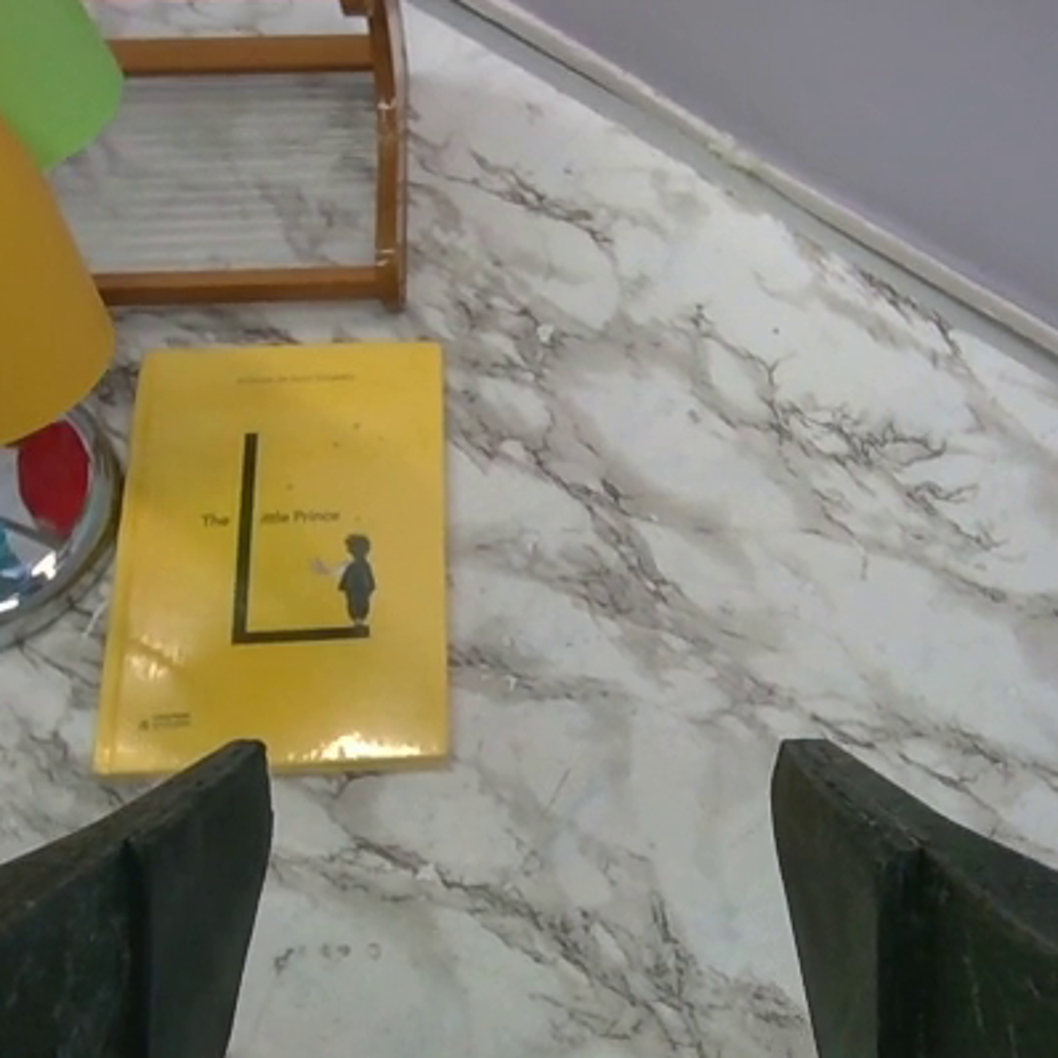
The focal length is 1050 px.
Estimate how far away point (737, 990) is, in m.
0.420
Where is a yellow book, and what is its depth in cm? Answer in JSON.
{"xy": [280, 596], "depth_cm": 46.5}
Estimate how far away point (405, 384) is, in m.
0.514
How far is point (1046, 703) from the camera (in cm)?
47.3
